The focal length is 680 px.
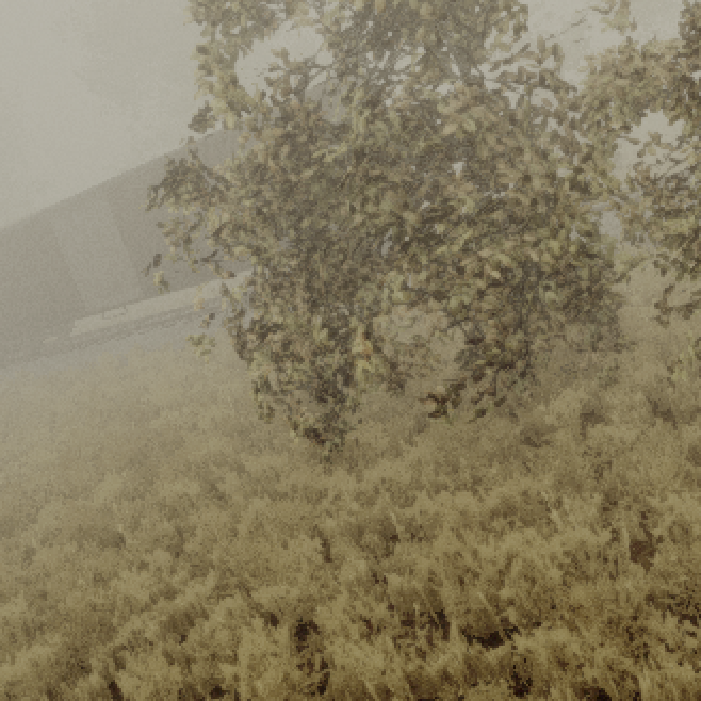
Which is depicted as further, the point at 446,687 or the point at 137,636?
the point at 137,636

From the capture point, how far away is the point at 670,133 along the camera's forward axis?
2674 cm

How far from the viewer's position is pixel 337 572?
6.42m

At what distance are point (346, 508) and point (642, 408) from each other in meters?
3.28

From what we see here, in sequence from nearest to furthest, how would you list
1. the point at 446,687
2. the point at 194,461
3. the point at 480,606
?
the point at 446,687 < the point at 480,606 < the point at 194,461

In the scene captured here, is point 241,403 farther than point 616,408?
Yes

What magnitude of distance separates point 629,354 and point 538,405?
4.99 ft

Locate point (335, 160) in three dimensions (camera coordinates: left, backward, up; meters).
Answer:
(0.19, -7.28, 2.08)

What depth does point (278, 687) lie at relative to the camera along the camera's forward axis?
479 cm

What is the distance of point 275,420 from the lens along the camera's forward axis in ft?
32.9

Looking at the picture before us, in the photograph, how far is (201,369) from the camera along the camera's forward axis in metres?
16.3

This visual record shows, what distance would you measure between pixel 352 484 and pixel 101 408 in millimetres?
9242

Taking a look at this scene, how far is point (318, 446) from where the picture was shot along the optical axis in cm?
866

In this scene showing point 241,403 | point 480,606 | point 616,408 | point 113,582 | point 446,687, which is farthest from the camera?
point 241,403

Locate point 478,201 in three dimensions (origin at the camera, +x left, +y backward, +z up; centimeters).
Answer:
(-121, -667, 147)

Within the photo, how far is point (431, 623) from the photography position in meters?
5.83

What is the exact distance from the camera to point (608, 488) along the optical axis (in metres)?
6.59

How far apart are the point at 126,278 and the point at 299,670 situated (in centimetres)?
2184

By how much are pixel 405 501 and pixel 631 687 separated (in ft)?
11.1

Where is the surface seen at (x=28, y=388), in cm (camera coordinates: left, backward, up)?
(962, -1959, -111)

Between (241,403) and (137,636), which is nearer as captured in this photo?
(137,636)

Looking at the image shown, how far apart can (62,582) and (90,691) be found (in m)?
1.88
